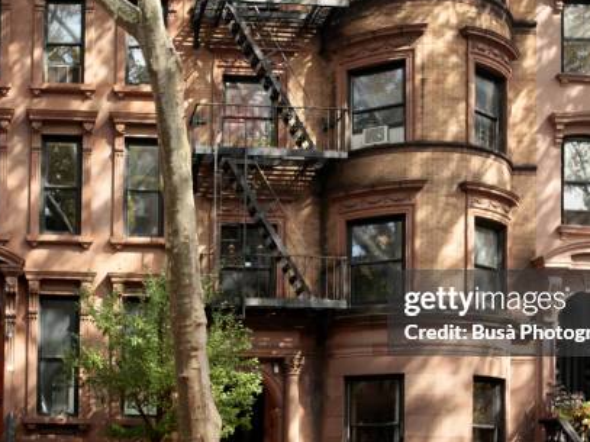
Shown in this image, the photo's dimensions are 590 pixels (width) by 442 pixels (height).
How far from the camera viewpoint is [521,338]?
2649 cm

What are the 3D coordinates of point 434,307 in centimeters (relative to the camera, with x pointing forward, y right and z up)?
(2505, 248, -155)

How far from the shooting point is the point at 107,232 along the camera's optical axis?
2644 centimetres

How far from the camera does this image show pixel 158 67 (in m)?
15.7

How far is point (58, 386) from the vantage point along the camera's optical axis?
26.2 metres

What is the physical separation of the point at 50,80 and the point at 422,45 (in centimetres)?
707

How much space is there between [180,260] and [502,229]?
12.5m

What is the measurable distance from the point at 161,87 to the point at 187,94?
1125 centimetres

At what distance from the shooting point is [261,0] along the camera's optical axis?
83.9 ft

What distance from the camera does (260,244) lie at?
2672 cm

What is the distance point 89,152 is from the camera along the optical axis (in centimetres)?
2654

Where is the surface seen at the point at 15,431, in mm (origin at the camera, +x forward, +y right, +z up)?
(25500, -5061, -3802)

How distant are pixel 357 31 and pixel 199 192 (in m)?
4.23

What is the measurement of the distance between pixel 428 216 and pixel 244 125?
4.07m

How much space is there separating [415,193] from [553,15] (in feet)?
16.6

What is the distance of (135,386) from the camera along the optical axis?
76.3ft

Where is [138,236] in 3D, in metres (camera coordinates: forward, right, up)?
(26.54, -2.95, -0.30)

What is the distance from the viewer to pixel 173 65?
1571 cm
